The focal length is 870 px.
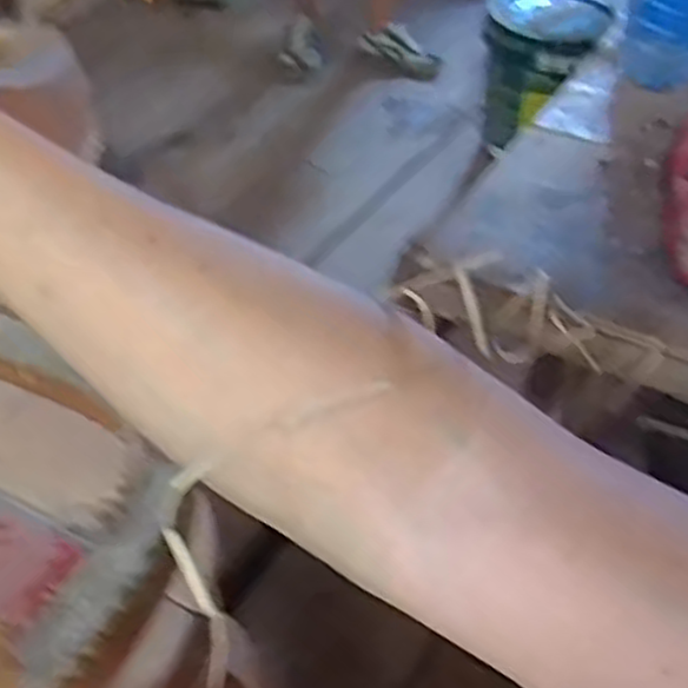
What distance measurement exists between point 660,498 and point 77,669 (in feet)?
1.30

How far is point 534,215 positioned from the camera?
654 millimetres

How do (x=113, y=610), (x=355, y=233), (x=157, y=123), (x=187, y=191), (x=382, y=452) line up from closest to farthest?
1. (x=382, y=452)
2. (x=113, y=610)
3. (x=355, y=233)
4. (x=187, y=191)
5. (x=157, y=123)

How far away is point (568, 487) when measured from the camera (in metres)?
0.26

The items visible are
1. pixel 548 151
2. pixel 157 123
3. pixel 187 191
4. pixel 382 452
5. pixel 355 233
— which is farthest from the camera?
pixel 157 123

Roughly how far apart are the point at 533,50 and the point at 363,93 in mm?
499

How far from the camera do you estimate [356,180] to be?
201.7cm

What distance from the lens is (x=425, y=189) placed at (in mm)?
2049

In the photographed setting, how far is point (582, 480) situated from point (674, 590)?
0.152ft

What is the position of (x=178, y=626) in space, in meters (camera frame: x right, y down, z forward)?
(-0.129, 0.221, 0.681)

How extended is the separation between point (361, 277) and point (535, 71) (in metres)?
0.57

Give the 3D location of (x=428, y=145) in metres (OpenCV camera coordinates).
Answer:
(0.205, -0.479, 2.098)

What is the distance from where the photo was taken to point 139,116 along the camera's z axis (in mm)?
2197

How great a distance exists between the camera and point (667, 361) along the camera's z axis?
56.8cm

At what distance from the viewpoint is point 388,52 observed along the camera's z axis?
2254 mm

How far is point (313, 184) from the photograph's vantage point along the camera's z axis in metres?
2.01

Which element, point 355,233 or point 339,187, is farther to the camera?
point 339,187

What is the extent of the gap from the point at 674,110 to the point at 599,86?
7.2 cm

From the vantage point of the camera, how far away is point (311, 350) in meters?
0.28

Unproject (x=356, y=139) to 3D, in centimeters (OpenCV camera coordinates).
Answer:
(3.1, -48.0, 205.2)

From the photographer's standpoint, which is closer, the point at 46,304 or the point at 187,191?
the point at 46,304

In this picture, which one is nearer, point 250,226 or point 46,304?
point 46,304
